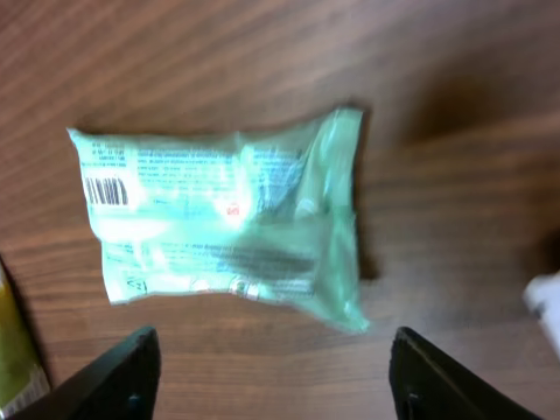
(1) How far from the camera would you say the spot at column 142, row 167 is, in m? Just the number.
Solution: 0.151
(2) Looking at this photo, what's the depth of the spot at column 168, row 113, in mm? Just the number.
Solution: 156
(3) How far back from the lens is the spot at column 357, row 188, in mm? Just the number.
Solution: 145
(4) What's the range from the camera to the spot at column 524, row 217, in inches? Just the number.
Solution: 5.2
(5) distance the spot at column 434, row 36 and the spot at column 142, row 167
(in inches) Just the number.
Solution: 4.5
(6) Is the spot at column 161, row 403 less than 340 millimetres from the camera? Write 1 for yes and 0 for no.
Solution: 1
